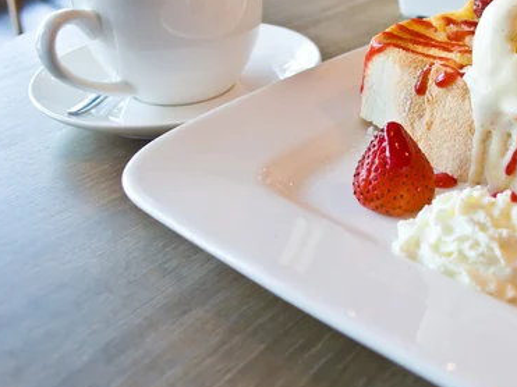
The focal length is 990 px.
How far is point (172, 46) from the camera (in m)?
0.414
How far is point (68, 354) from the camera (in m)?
0.301
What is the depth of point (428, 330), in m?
0.294
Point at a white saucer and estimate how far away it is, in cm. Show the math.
Location: (162, 119)
Opposite edges: (36, 107), (321, 57)
Apparent size = √((321 − 36)² + (107 − 57)²) = 289 px
Physical size ≈ 12.8 cm
Distance = focal length × physical size / apparent size = 990 × 12.8 / 289 = 43.8 cm
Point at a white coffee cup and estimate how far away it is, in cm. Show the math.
Location: (162, 25)
Opposite edges: (36, 42), (262, 9)
Apparent size = √((262 − 36)² + (42 − 9)²) = 228 px
Physical size ≈ 9.6 cm
Distance = focal length × physical size / apparent size = 990 × 9.6 / 228 = 41.7 cm
